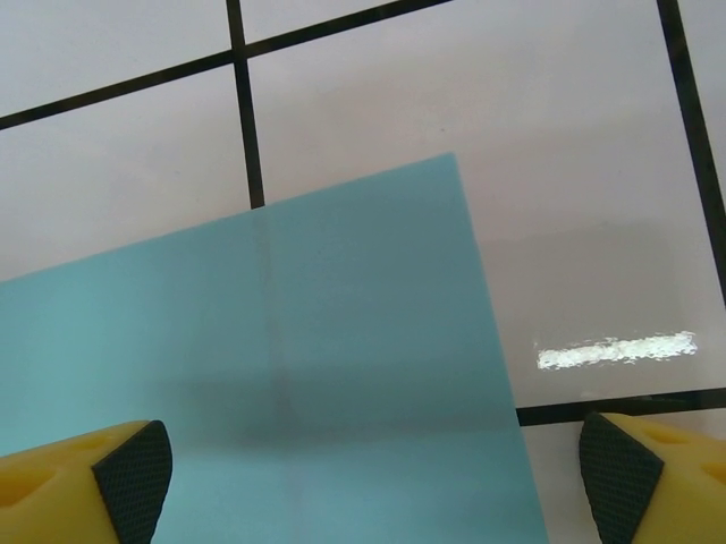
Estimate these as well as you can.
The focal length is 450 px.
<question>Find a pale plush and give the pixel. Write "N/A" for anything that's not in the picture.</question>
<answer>N/A</answer>
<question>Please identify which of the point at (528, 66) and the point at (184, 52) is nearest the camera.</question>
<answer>point at (528, 66)</answer>
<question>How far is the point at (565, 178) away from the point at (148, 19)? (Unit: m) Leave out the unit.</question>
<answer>0.119</answer>
